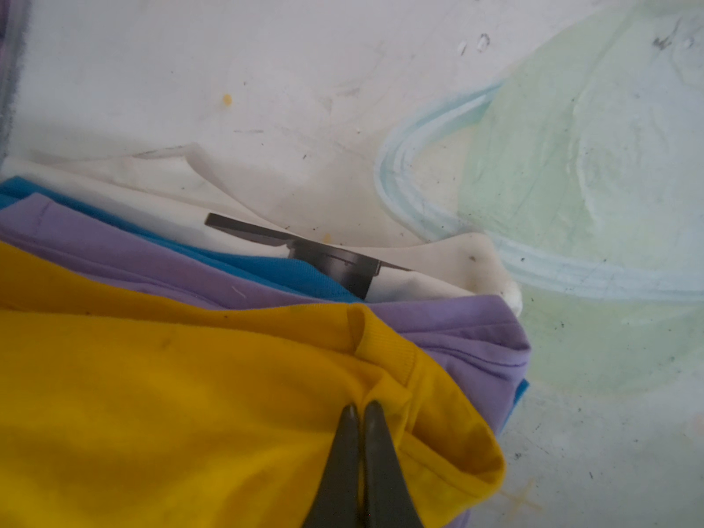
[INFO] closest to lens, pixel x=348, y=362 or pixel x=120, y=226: Pixel x=348, y=362.
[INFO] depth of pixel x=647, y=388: 0.172 m.
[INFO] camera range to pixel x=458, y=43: 0.135 m.
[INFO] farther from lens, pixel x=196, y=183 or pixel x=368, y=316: Pixel x=196, y=183.
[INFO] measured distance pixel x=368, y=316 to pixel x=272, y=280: 0.046 m.
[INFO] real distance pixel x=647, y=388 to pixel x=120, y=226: 0.288 m.
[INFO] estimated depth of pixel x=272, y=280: 0.126 m.
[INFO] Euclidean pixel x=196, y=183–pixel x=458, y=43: 0.137 m.
